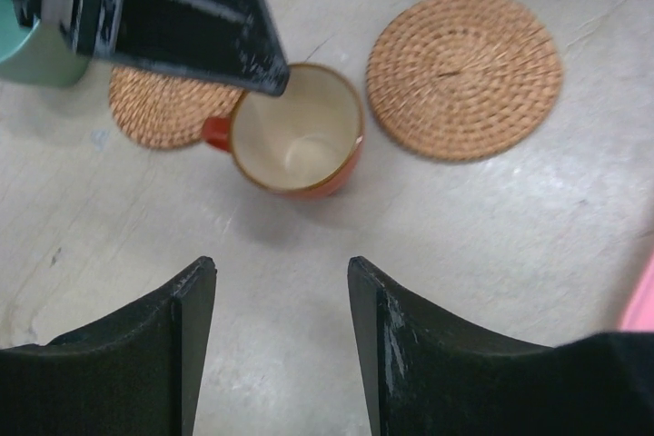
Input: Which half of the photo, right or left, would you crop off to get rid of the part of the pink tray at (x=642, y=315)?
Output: right
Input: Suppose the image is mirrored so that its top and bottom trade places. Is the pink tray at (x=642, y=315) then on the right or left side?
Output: right
